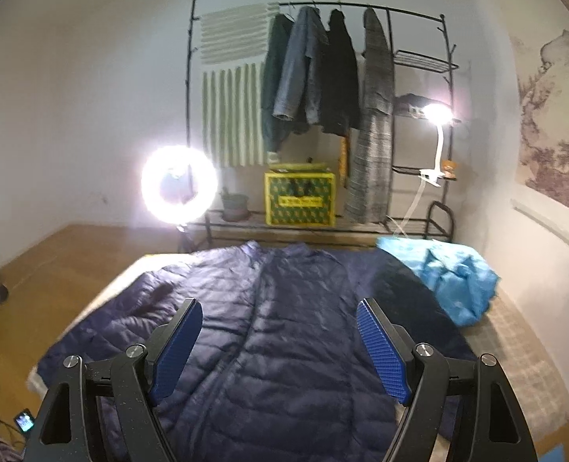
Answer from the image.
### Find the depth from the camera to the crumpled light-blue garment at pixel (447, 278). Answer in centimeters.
44.1 centimeters

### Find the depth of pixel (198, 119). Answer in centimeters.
116.2 centimeters

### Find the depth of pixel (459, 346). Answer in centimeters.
33.3 centimeters

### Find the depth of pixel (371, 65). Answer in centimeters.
76.5 centimeters

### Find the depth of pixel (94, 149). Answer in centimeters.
170.4 centimeters

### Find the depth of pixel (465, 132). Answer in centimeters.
126.7 centimeters

